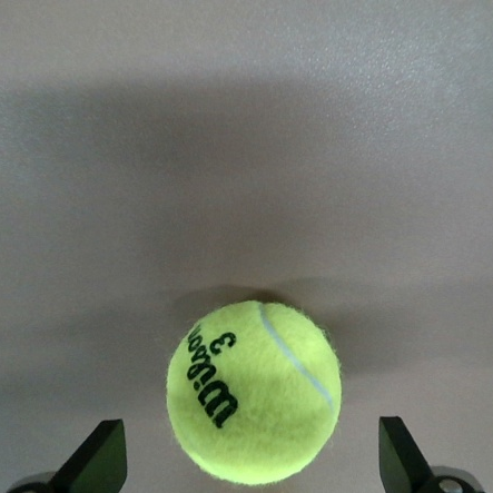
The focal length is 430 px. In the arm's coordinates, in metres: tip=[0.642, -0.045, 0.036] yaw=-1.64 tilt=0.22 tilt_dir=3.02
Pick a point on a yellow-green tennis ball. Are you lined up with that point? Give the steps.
Yellow-green tennis ball: pixel (254, 391)
Spot straight below the gripper: (252, 425)
Offset right in the image ≈ 0.002 m
Offset up in the image ≈ 0.025 m
Image right, in the arm's axes = (cos(yaw), sin(yaw)) = (cos(-1.64), sin(-1.64)) = (-0.069, -0.998)
Image up, in the arm's axes = (-sin(yaw), cos(yaw)) = (0.998, -0.069)
Move = offset right · image right + offset up · image up = 0.002 · (-0.069, -0.998) + 0.025 · (0.998, -0.069) = (0.025, -0.004) m
Target = tip + move = (0.642, -0.045) + (0.025, -0.004) = (0.667, -0.049) m
Distance to move = √(0.025² + (-0.004)²) = 0.025 m
Lined up (within 0.02 m)? 0.025 ≥ 0.02, so no
